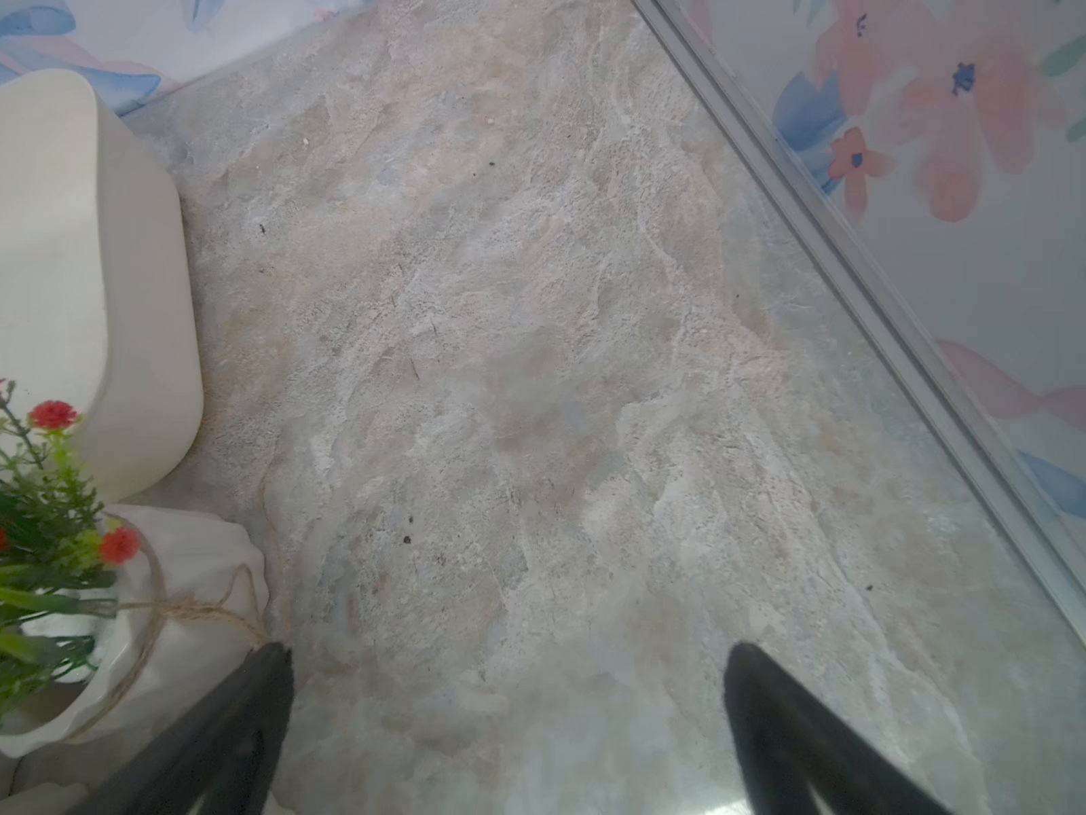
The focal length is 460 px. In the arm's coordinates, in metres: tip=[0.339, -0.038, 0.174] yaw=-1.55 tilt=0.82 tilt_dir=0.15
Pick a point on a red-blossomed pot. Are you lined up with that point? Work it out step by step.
Red-blossomed pot: at (201, 547)
Spot straight below the gripper: (559, 617)
Offset right in the picture ≈ -0.178 m
Offset up in the picture ≈ 0.031 m
Picture right, in the arm's axes = (cos(yaw), sin(yaw)) = (cos(-1.55), sin(-1.55)) = (0.021, -1.000)
Picture up, in the arm's axes = (-sin(yaw), cos(yaw)) = (1.000, 0.021)
Move = offset right × picture right + offset up × picture up = -0.178 × (0.021, -1.000) + 0.031 × (1.000, 0.021) = (0.027, 0.179) m
Goal = tip + move = (0.339, -0.038) + (0.027, 0.179) = (0.366, 0.141) m
Length of the move = √(0.027² + 0.179²) = 0.181 m
Lined up (within 0.02 m)? 0.181 ≥ 0.02, so no
